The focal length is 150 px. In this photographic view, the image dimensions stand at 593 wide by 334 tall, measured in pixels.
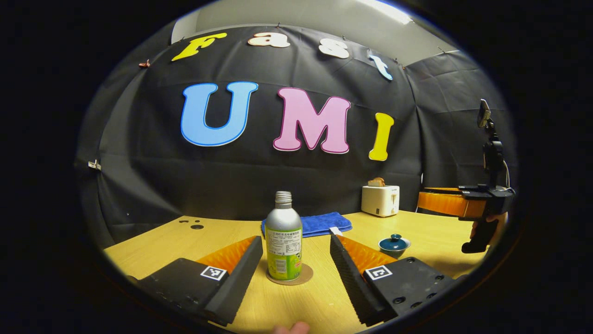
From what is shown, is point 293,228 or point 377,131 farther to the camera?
point 377,131

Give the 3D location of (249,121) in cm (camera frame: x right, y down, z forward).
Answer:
(-20.3, -21.8, 54.9)

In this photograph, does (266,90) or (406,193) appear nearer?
(266,90)

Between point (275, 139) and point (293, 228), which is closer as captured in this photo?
point (293, 228)

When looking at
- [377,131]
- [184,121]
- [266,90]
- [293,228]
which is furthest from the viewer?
[377,131]

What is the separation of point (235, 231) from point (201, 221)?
0.191 meters

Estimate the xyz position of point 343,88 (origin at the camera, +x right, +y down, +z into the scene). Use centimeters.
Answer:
(24.3, -50.9, 68.6)

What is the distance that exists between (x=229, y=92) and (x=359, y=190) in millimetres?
839

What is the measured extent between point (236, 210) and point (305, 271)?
44.3cm

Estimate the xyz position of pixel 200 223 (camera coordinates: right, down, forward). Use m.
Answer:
(-0.404, 0.246, 0.475)

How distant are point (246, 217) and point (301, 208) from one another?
252mm

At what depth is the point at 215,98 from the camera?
0.487 meters

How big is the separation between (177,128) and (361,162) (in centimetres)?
90.5

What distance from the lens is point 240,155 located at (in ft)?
1.822

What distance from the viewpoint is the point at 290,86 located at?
593 millimetres

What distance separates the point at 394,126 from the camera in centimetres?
81.0

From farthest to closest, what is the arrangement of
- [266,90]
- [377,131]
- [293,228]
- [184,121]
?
[377,131] → [266,90] → [184,121] → [293,228]

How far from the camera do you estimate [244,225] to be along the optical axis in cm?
53.4

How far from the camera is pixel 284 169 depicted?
2.032ft

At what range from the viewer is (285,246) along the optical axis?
207 millimetres

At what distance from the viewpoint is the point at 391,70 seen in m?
0.817

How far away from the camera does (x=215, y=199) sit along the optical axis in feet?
1.797

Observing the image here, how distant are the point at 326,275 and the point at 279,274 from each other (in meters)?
0.091
